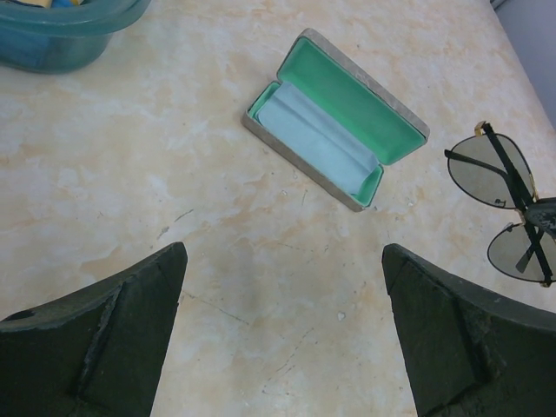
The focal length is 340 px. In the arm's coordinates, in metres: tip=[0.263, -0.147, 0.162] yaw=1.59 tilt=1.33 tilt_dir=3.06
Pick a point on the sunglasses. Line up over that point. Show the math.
Sunglasses: at (497, 165)
Where the gripper would land: (212, 304)
Offset right in the image ≈ 0.169 m
Offset up in the image ≈ 0.089 m
Image right, in the arm's axes = (cos(yaw), sin(yaw)) = (cos(1.59), sin(1.59)) = (-0.019, 1.000)
Image up, in the arm's axes = (-sin(yaw), cos(yaw)) = (-1.000, -0.019)
Move = offset right × image right + offset up × image up = 0.169 × (-0.019, 1.000) + 0.089 × (-1.000, -0.019) = (-0.092, 0.167) m
Goal = tip + move = (0.263, -0.147) + (-0.092, 0.167) = (0.171, 0.020) m
Length of the move = √((-0.092)² + 0.167²) = 0.191 m
Lined up to begin with (within 0.02 m)? 0.191 ≥ 0.02, so no
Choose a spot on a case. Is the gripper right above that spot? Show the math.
Case: at (393, 117)
Where the gripper would land: (212, 304)
Offset right in the image ≈ 0.142 m
Offset up in the image ≈ 0.176 m
Image right, in the arm's axes = (cos(yaw), sin(yaw)) = (cos(1.59), sin(1.59)) = (-0.019, 1.000)
Image up, in the arm's axes = (-sin(yaw), cos(yaw)) = (-1.000, -0.019)
Move = offset right × image right + offset up × image up = 0.142 × (-0.019, 1.000) + 0.176 × (-1.000, -0.019) = (-0.179, 0.139) m
Goal = tip + move = (0.263, -0.147) + (-0.179, 0.139) = (0.084, -0.008) m
Length of the move = √((-0.179)² + 0.139²) = 0.227 m
Lined up (within 0.02 m)? 0.227 ≥ 0.02, so no
